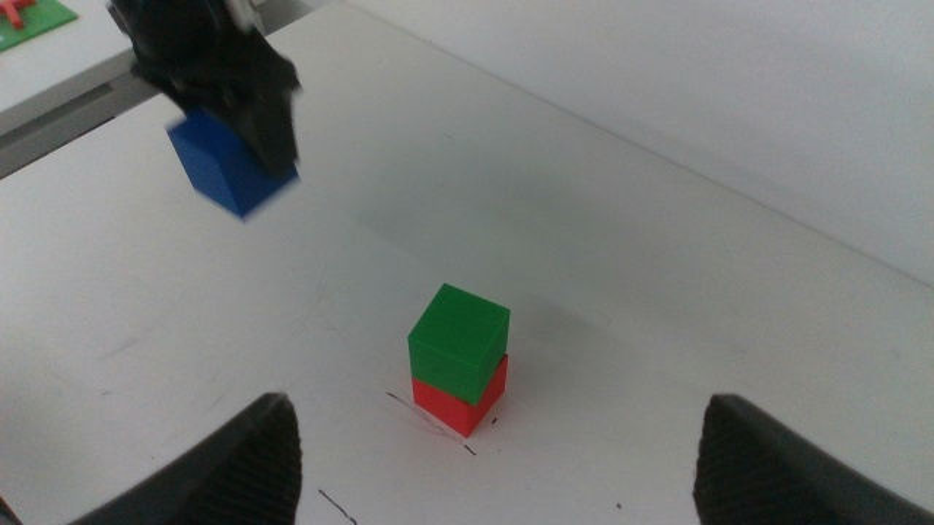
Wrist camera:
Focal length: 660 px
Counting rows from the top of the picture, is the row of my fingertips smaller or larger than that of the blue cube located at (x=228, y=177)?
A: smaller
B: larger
B
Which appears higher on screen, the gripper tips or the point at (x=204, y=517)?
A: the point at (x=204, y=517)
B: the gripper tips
B
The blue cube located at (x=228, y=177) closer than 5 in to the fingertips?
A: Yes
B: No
B
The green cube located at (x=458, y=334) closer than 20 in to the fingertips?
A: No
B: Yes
B
